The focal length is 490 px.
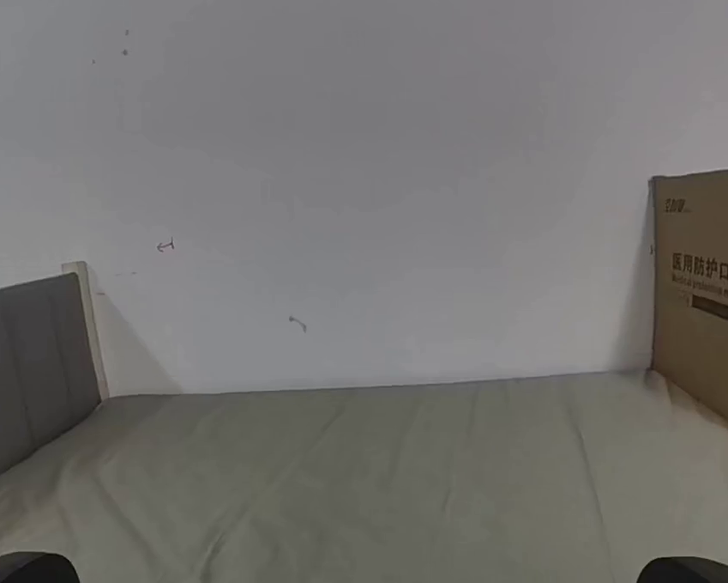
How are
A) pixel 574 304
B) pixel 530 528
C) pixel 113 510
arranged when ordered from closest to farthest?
pixel 530 528 < pixel 113 510 < pixel 574 304

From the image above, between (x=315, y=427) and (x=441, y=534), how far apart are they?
434 millimetres

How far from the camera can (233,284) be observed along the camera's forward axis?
1.20 meters

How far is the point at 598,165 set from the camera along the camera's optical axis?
110.3 cm

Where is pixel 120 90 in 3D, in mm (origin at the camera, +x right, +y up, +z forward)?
(-649, 549, 1139)

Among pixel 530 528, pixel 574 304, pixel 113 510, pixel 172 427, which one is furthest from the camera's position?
pixel 574 304

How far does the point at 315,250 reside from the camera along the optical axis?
3.852 feet

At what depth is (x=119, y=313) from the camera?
1.22 m

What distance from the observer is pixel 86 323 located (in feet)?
3.87

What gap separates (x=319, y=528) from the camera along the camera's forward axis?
602mm

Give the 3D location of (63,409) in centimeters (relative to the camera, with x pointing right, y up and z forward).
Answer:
(-73.3, -27.6, 101.5)

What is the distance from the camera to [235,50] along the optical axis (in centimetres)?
111.1

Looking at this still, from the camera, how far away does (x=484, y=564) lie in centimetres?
49.9

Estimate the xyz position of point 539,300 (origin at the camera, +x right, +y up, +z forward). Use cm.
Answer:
(43.6, -2.0, 116.0)

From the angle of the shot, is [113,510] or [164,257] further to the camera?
[164,257]

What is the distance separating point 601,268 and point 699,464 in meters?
0.61

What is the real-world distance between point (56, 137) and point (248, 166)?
601 mm

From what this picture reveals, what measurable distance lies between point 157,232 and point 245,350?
0.39 metres

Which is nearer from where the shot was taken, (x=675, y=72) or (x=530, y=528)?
(x=530, y=528)

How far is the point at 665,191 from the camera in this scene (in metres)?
1.03

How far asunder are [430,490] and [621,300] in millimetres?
784

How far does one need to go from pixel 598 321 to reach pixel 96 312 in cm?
134.9

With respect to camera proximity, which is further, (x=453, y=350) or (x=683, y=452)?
(x=453, y=350)
